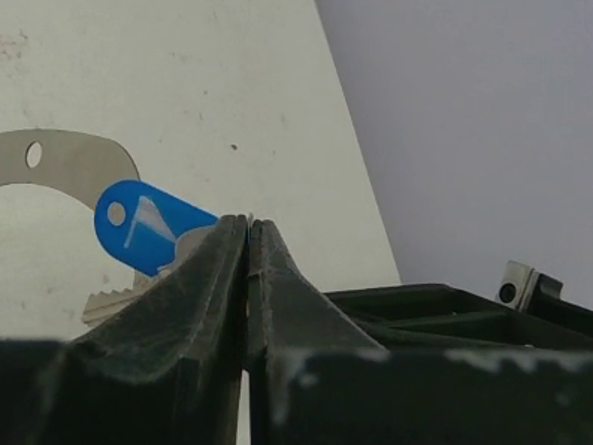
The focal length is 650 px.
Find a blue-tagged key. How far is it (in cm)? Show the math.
Position in the image: (142, 223)
Edge pixels: (128, 267), (165, 193)
Size in pixels = √((165 - 128)² + (267 - 193)²) = 83 px
Real size ≈ 2.1 cm
Distance from the camera = focal length × real size / size in pixels = 650 × 2.1 / 83 = 16.4 cm
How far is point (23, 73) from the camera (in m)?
0.413
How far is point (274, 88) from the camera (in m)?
0.700
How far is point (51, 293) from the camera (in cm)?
37.8
